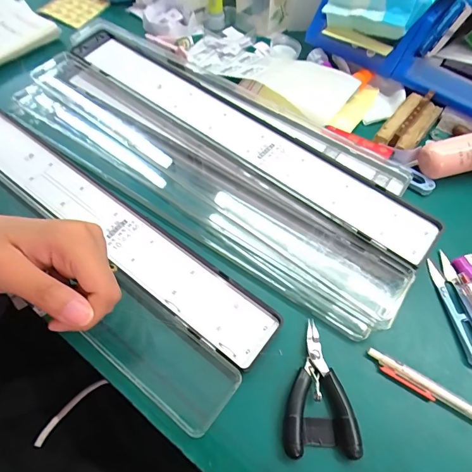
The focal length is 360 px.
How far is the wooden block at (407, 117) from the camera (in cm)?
39.1
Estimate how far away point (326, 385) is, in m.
0.264
